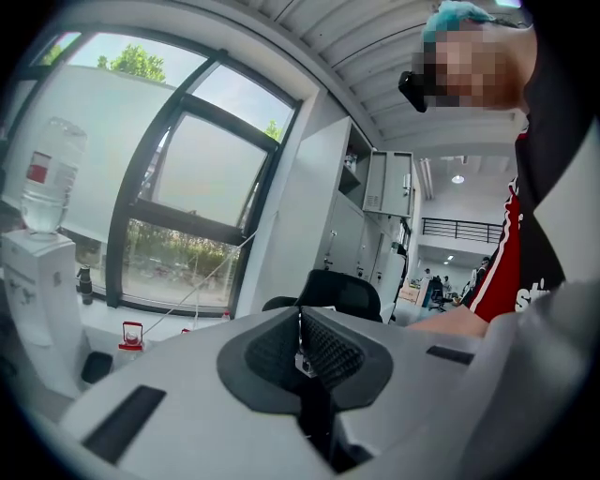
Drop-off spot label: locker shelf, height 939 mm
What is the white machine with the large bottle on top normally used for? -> It is used for dispensing drinking water.
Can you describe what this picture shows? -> A fisheye view from a gripper in a bright indoor room shows dark-framed windows, a water dispenser, grey lockers and a person standing on the right.
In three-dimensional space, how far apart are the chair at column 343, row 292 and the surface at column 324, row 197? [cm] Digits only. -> 39.9
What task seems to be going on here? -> Unclear; the gripper isn't visibly handling anything
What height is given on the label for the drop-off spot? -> 939 mm
